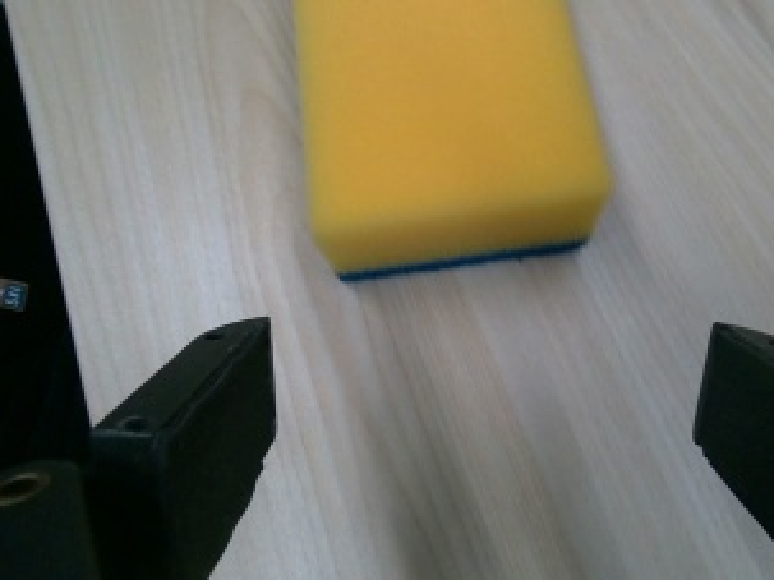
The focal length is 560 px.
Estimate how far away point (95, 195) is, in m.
0.169
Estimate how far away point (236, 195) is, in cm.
16.7
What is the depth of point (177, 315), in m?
0.158
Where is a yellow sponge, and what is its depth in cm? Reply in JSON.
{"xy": [461, 175], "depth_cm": 12.8}
